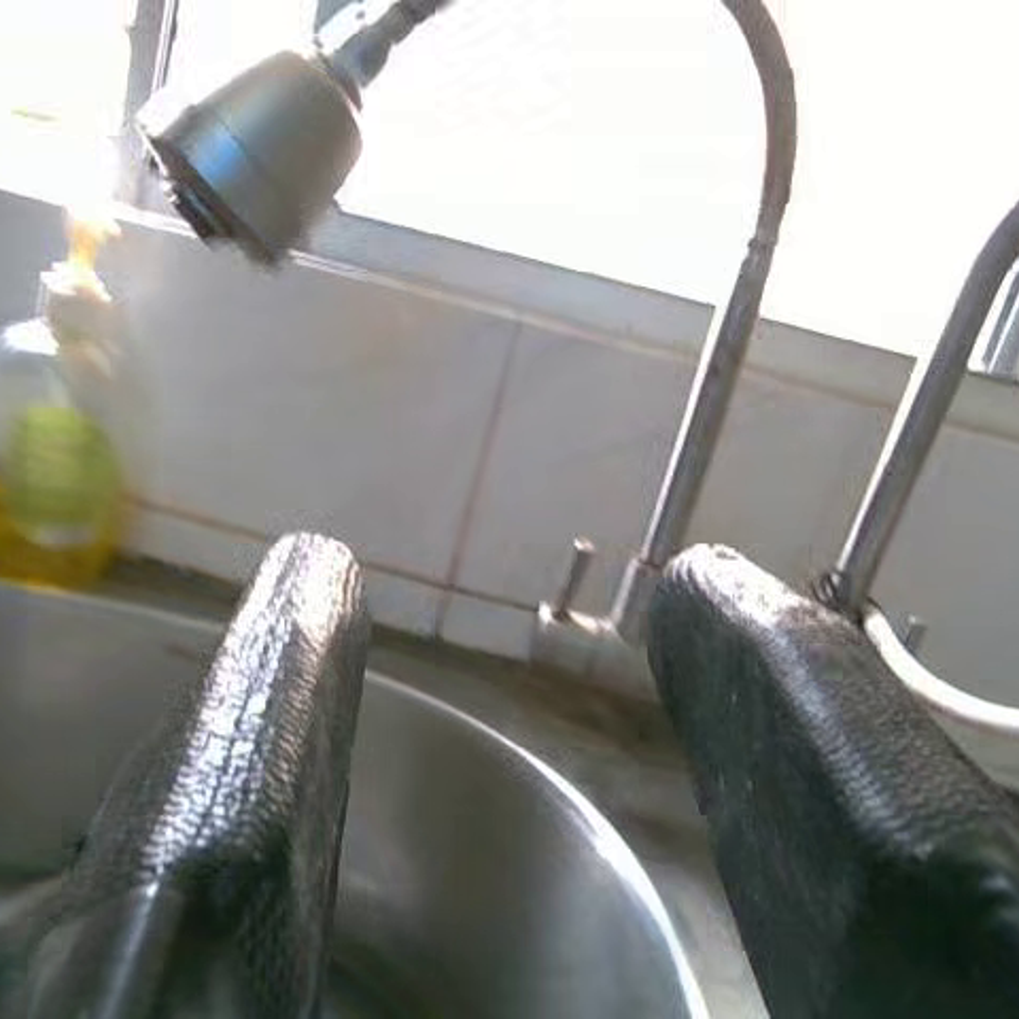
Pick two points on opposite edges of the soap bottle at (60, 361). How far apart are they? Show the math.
Real size ≈ 18.9 cm
Opposite edges: (37, 585), (76, 213)
Apparent size = √((76 - 37)² + (585 - 213)²) = 374 px
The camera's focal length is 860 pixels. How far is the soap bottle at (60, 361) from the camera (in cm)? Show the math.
Depth = focal length · real size / apparent size = 860 · 18.9 / 374 = 43.5 cm
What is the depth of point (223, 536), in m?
0.504
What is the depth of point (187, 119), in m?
0.224
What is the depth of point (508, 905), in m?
0.395
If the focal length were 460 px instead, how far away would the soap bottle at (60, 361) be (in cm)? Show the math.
Depth = focal length · real size / apparent size = 460 · 18.9 / 374 = 23.2 cm
